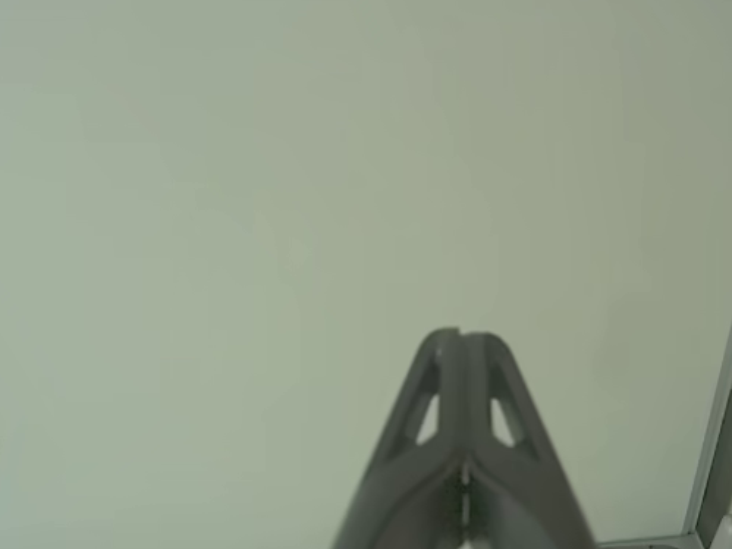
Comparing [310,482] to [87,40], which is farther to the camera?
[310,482]

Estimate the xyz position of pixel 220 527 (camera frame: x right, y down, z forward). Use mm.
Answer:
(-207, 367, 1057)

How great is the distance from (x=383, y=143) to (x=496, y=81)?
5.23 inches

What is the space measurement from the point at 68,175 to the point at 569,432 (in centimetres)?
69.4

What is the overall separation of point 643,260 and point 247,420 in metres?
0.540

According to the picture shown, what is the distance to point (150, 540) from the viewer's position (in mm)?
1072

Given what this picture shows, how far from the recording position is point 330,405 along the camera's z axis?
37.12 inches

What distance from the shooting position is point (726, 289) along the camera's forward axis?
847 mm

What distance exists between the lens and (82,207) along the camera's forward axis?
80.2cm

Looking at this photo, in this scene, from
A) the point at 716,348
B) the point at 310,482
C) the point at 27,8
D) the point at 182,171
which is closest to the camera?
the point at 27,8

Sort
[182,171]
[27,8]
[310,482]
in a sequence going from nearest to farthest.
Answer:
1. [27,8]
2. [182,171]
3. [310,482]

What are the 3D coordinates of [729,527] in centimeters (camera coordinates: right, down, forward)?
(47.8, 33.3, 89.3)

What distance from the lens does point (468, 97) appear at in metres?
0.738

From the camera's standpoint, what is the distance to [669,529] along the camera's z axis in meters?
1.071

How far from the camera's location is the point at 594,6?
0.688 meters

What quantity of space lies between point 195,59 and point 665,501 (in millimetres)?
882

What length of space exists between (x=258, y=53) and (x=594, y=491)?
0.756 metres

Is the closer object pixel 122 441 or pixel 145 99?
pixel 145 99

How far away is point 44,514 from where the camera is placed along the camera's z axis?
3.411 ft

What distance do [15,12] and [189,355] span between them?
1.348 feet

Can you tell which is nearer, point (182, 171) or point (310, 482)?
point (182, 171)

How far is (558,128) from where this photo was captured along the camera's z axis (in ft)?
2.463

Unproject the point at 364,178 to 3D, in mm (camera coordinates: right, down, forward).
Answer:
(0, -103, 784)
